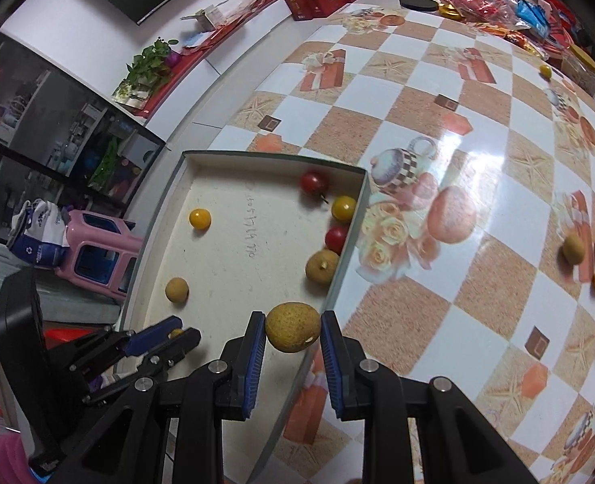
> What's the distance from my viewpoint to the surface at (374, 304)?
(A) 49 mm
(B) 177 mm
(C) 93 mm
B
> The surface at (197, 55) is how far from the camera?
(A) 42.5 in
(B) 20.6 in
A
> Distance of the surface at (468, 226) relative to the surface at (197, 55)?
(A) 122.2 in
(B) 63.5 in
B
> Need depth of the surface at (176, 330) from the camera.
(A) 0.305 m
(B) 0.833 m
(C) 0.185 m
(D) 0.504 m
C
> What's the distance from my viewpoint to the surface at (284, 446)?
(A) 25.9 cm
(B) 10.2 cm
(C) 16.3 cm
C
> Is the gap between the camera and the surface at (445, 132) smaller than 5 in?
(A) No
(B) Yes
A
